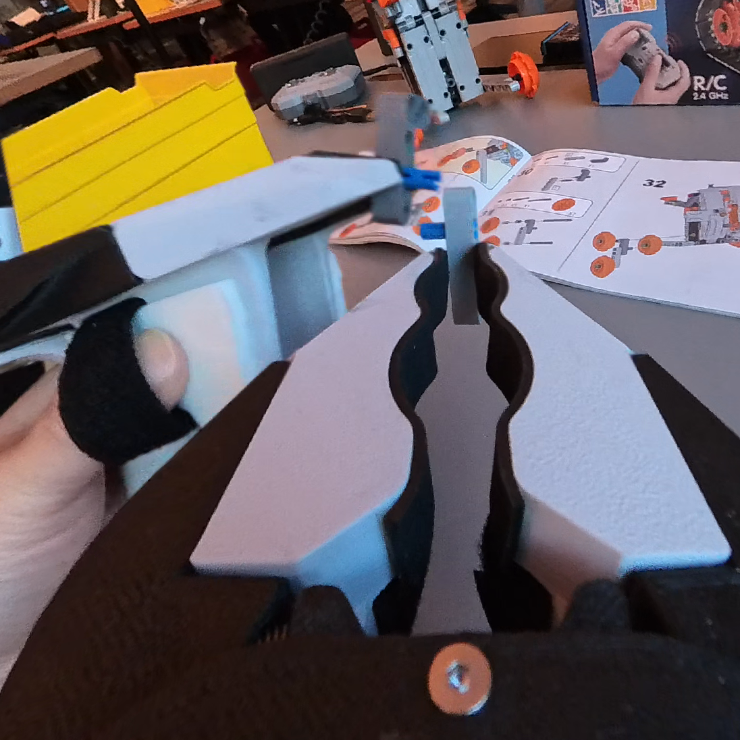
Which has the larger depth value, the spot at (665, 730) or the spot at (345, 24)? spot at (345, 24)
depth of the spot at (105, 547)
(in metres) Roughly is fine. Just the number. 0.08
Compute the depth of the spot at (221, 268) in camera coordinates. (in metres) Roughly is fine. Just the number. 0.14
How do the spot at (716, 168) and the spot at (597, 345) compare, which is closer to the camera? spot at (597, 345)
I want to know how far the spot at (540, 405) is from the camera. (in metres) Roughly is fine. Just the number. 0.08
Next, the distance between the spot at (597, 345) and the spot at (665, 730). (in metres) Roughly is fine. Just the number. 0.06
